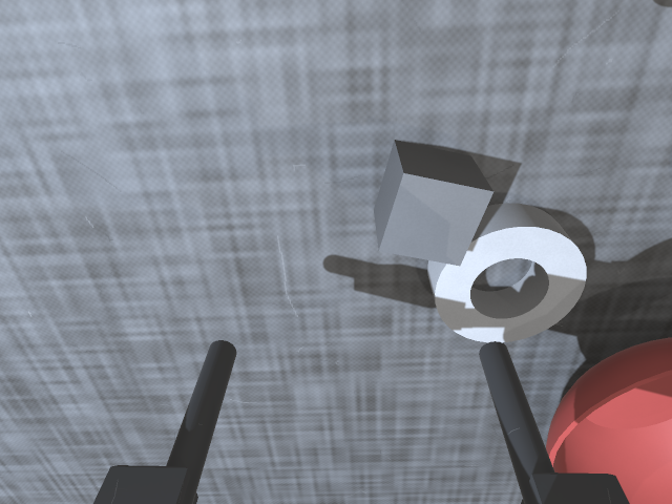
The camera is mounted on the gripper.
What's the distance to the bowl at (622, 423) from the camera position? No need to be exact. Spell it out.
Twenty-six centimetres.

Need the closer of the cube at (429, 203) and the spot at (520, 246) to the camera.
The cube at (429, 203).

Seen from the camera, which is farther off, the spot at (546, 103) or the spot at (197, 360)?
The spot at (197, 360).

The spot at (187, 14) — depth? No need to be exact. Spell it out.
Fifteen centimetres.

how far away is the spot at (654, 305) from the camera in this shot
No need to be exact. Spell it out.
Twenty-two centimetres.

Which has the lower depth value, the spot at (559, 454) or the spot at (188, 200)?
The spot at (188, 200).

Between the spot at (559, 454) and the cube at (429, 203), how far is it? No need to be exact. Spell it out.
Eighteen centimetres.

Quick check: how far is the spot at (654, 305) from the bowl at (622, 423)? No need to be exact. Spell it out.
Nine centimetres.

